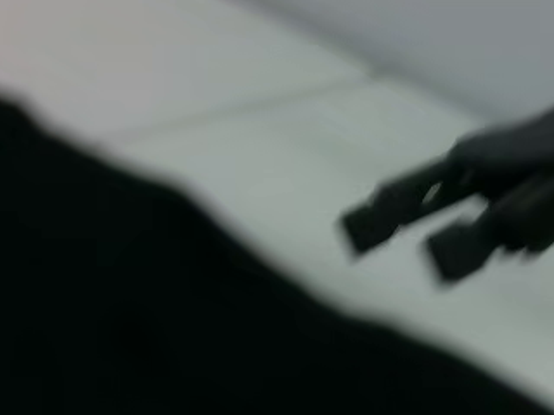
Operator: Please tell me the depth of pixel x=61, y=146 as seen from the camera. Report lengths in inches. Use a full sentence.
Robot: The range from the camera to pixel x=61, y=146 is 23.0 in.
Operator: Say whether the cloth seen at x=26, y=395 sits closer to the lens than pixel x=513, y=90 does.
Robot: Yes.
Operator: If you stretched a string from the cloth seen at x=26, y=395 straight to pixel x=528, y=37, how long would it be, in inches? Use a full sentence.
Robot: The cloth seen at x=26, y=395 and pixel x=528, y=37 sit about 25.8 in from each other.
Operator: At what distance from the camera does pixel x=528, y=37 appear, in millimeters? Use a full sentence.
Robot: Seen from the camera, pixel x=528, y=37 lies at a depth of 930 mm.
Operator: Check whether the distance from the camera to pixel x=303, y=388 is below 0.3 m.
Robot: No.
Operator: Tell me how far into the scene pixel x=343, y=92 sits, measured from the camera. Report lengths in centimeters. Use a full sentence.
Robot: The range from the camera to pixel x=343, y=92 is 84.7 cm.
